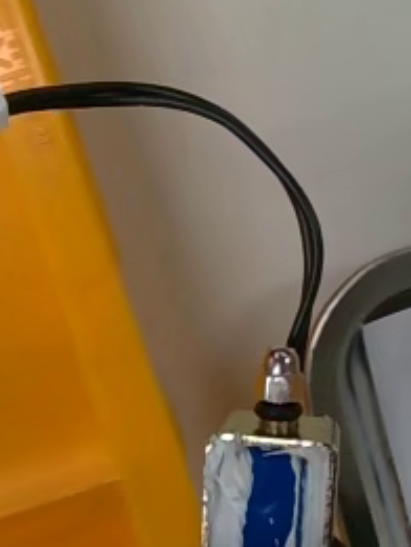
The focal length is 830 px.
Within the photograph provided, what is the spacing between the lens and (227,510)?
101 millimetres

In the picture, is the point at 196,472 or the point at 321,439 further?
the point at 196,472

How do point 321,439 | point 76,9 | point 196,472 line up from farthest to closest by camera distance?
point 196,472, point 76,9, point 321,439

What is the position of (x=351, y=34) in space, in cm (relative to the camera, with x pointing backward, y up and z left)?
(-26.0, 7.8, -4.7)

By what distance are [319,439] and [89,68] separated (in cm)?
18.7

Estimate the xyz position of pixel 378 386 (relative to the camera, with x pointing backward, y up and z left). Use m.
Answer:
(-0.276, -0.037, -0.058)

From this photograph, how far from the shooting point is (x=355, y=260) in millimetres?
271

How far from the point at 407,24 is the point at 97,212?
12.8 cm

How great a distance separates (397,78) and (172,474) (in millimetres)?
143

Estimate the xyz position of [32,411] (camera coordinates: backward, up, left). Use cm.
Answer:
(-27.5, -4.4, 5.5)

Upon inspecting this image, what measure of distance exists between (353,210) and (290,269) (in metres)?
0.028

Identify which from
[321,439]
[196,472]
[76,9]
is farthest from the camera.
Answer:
[196,472]

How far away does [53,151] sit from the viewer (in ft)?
0.647

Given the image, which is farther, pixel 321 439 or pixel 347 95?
pixel 347 95

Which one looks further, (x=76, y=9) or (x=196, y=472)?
(x=196, y=472)

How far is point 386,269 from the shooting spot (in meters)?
0.244

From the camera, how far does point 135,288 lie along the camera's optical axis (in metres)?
0.271

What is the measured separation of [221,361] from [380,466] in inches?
2.48

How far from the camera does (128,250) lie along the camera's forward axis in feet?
0.882

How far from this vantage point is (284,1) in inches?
10.15

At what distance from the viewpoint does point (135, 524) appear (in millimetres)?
212

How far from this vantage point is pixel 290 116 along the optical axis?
10.37 inches

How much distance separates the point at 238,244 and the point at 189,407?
0.056 meters
